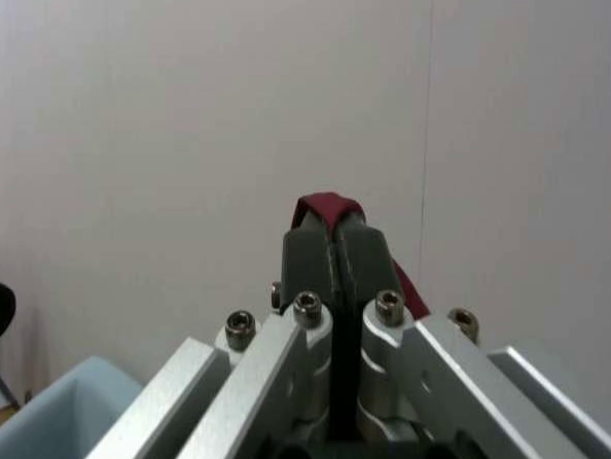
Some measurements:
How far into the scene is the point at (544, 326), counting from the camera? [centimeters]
~48.6 cm
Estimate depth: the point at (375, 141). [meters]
~0.612 m
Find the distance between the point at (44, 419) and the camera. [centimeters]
~113.5 cm
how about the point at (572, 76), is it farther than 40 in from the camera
No
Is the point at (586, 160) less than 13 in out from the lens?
No
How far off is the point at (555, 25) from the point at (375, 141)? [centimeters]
~27.6 cm
